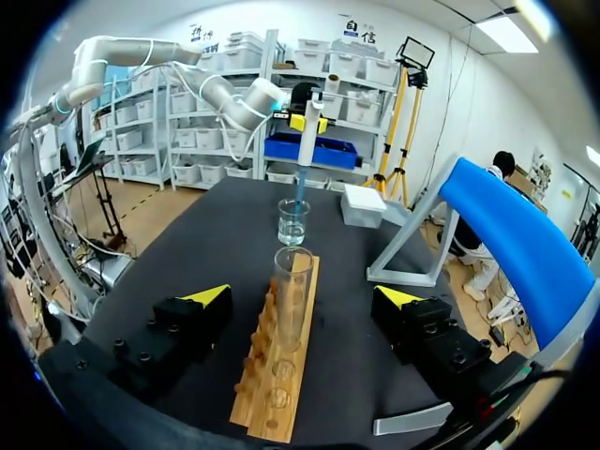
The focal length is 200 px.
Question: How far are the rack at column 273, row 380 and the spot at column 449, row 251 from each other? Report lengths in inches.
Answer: 62.0 inches

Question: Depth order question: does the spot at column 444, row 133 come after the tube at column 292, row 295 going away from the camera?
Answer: yes

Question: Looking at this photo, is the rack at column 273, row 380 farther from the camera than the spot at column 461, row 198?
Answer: no

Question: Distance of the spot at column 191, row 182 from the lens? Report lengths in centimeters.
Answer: 201.6 centimeters

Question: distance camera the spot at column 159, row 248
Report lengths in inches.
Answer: 13.6 inches

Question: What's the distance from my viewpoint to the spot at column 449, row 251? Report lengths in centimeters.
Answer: 120.6 centimeters

